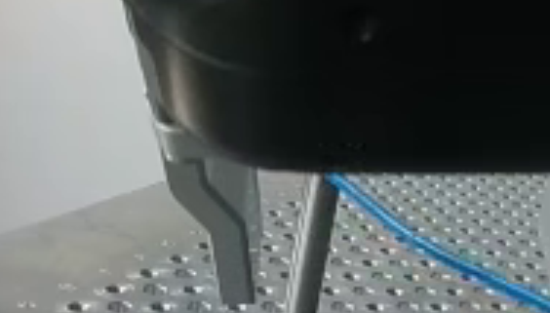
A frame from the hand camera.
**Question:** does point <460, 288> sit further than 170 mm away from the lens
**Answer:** Yes

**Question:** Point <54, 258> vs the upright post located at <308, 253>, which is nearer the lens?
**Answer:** The upright post located at <308, 253>

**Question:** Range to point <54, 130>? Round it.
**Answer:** Approx. 160 cm

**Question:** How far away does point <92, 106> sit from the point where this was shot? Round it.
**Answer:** Approx. 154 cm

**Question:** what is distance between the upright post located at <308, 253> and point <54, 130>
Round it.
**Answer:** Approx. 137 cm

